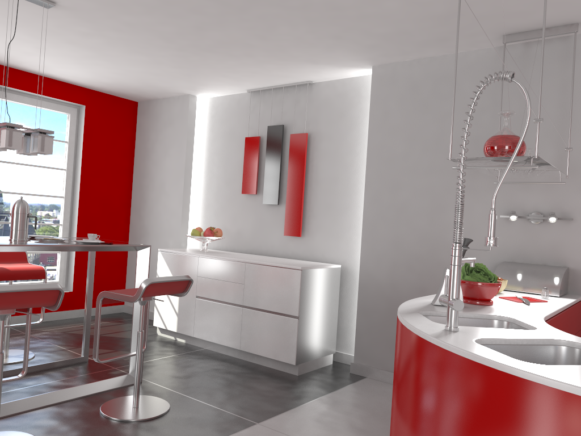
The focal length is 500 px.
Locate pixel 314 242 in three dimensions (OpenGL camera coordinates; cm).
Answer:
(23, -23, -479)

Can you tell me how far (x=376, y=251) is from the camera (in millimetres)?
4161

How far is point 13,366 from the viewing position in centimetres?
384

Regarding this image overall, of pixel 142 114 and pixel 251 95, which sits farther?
pixel 142 114

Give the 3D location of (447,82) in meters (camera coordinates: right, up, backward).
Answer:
(1.21, 1.04, -3.86)

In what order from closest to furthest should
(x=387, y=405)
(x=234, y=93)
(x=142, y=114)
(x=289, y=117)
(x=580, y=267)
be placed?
(x=580, y=267)
(x=387, y=405)
(x=289, y=117)
(x=234, y=93)
(x=142, y=114)

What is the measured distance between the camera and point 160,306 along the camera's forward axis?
16.6 ft

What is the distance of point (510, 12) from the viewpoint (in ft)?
10.1

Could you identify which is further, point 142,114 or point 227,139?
point 142,114

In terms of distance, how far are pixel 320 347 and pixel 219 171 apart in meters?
2.33

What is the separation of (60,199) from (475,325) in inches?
191

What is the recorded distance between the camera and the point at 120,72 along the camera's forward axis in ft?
16.3

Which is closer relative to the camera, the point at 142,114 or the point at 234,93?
the point at 234,93

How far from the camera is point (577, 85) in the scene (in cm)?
333

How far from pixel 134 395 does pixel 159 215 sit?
3.02m

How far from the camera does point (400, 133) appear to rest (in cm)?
408

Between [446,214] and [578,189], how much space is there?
89 cm

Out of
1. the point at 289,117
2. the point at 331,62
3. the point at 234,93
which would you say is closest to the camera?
the point at 331,62

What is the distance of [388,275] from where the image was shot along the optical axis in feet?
13.4

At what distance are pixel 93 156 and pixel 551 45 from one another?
471 cm

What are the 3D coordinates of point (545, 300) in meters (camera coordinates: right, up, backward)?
(1.43, -0.46, -2.82)

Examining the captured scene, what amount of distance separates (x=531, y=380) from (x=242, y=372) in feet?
10.00

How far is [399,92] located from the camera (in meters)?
4.10
